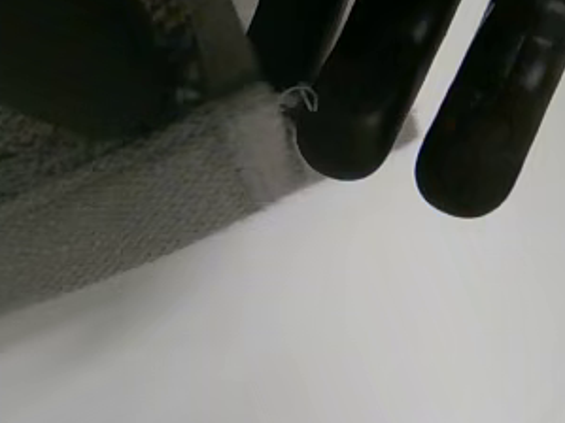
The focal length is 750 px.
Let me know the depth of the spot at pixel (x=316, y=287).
It's 12.2 in away.
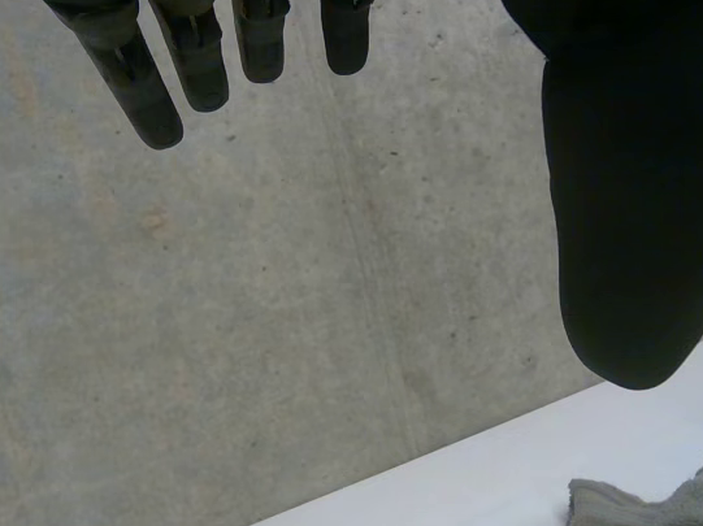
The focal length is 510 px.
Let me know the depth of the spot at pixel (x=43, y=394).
It's 23.8 in away.
